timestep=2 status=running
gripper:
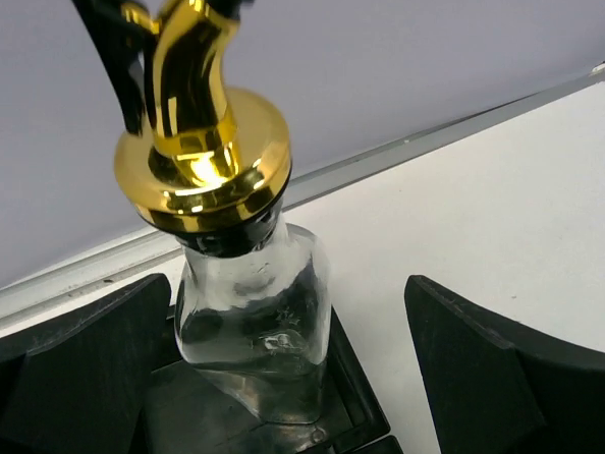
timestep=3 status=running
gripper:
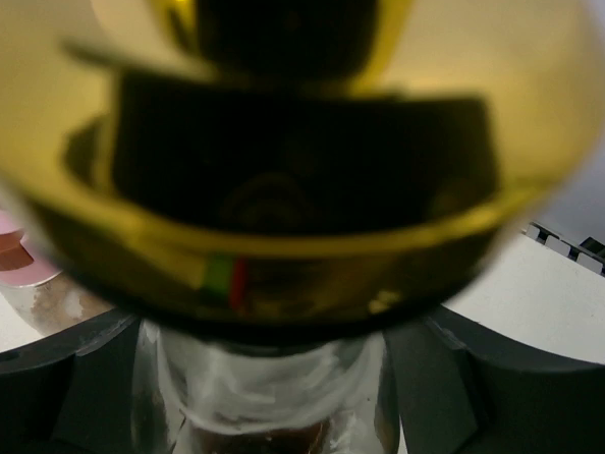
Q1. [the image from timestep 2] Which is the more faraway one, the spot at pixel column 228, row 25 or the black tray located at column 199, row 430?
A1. the black tray located at column 199, row 430

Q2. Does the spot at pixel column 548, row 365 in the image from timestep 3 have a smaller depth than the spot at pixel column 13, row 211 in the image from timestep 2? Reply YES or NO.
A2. YES

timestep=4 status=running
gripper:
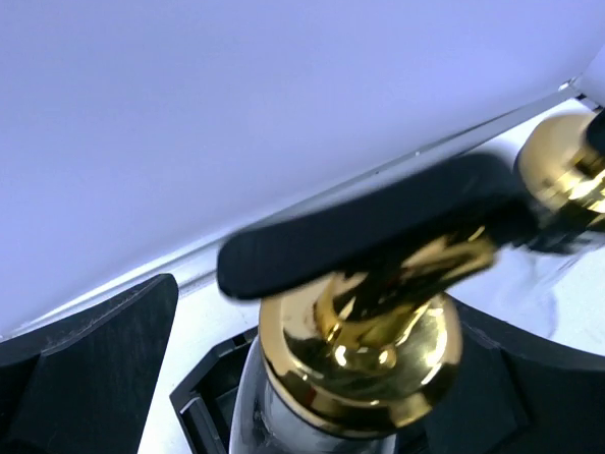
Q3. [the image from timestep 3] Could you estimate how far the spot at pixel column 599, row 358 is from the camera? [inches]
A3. 11.2 inches

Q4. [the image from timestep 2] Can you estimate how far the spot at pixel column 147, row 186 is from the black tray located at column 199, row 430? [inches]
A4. 10.2 inches

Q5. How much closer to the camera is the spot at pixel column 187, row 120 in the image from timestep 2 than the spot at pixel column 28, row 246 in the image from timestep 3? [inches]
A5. 4.4 inches

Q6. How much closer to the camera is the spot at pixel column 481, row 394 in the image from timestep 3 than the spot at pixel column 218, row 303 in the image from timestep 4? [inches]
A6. 10.8 inches

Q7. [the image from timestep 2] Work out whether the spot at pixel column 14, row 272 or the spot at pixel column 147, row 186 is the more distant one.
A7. the spot at pixel column 14, row 272

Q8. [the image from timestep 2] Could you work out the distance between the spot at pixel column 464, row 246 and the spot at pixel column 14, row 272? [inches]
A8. 15.8 inches

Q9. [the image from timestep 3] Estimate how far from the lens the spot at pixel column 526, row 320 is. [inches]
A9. 11.7 inches

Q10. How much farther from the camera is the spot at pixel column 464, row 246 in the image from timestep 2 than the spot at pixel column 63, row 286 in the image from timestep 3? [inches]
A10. 5.5 inches

